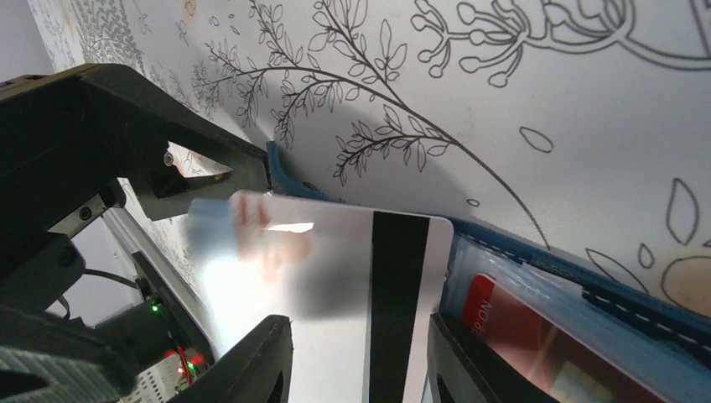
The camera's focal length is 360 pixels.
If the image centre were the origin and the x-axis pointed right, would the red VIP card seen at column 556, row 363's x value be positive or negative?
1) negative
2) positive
2)
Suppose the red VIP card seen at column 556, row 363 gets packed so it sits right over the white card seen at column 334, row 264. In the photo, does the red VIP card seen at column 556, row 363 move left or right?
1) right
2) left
2)
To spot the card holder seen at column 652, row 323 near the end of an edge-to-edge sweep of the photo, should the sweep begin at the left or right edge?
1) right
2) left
2)
